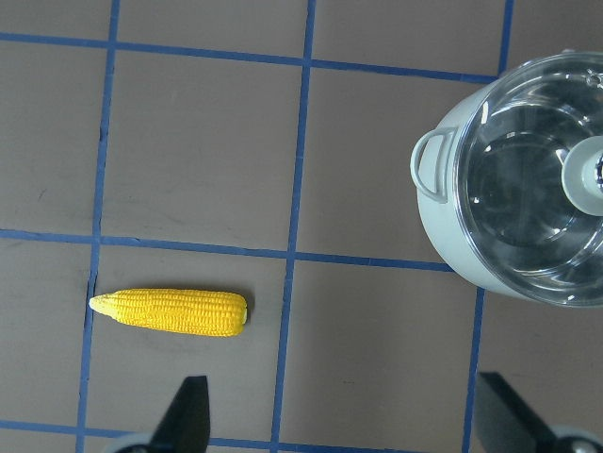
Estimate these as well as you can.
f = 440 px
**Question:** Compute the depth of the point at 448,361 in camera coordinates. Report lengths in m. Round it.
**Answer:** 0.54 m

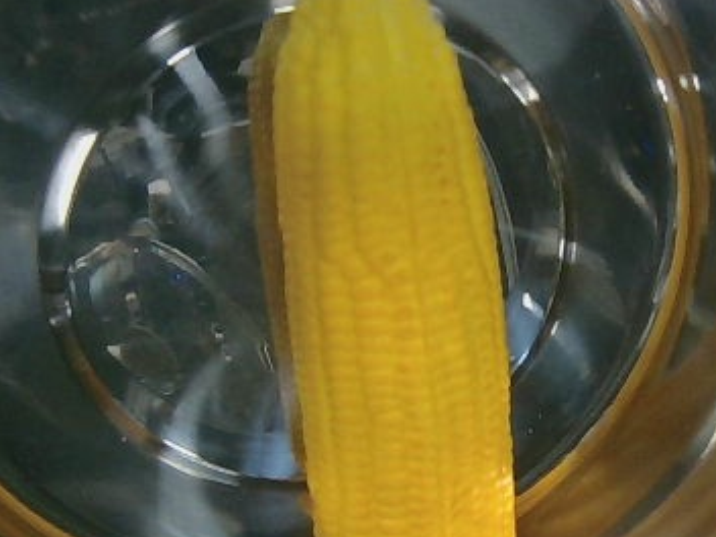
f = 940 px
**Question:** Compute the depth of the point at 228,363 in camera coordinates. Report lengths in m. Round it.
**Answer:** 0.25 m

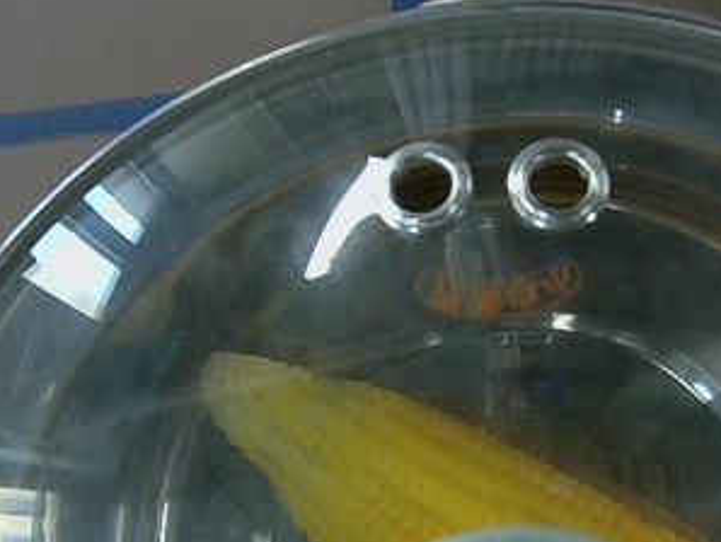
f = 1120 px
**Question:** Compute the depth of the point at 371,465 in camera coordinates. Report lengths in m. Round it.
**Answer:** 0.25 m

